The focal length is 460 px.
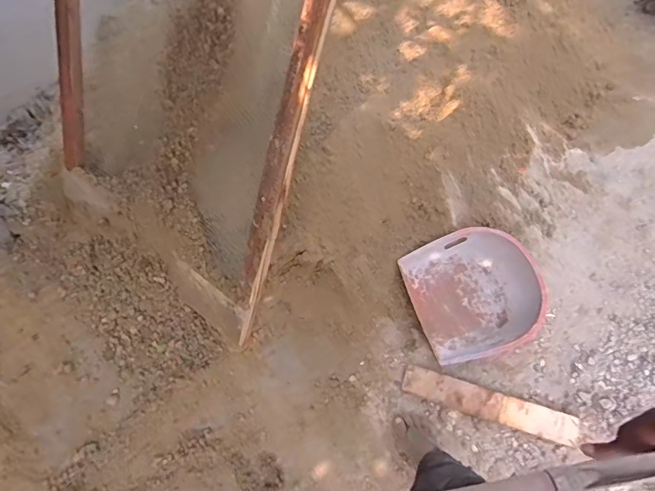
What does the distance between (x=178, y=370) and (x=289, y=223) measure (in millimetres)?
587

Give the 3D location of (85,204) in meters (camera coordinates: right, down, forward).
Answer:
(-0.863, -0.146, 1.646)

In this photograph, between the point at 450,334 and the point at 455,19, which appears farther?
the point at 455,19

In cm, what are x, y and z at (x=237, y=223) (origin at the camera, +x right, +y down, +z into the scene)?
(-28.0, -7.0, 143.3)

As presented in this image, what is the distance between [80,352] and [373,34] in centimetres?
151.1

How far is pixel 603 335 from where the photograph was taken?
4.996ft

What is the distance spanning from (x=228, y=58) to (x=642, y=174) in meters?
1.621

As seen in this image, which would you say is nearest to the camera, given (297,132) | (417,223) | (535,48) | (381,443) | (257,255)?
(297,132)

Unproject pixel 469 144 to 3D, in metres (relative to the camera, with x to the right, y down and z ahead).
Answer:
(0.506, -0.359, 1.642)

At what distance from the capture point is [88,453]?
1341 mm

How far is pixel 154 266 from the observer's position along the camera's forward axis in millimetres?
1503

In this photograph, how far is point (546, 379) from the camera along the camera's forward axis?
1.483 meters

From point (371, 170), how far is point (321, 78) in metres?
0.356

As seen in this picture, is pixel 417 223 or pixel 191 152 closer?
pixel 191 152

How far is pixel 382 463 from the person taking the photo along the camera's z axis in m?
1.388

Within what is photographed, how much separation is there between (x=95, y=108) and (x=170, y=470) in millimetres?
1358

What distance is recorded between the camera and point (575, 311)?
1578 mm

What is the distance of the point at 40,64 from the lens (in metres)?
1.884

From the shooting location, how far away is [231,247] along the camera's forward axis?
1.458 metres

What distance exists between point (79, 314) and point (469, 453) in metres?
1.331

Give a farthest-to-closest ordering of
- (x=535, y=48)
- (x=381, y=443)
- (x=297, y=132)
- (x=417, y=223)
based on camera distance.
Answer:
(x=535, y=48)
(x=417, y=223)
(x=381, y=443)
(x=297, y=132)

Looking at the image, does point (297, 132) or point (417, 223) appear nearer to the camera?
point (297, 132)

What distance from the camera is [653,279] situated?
1587mm
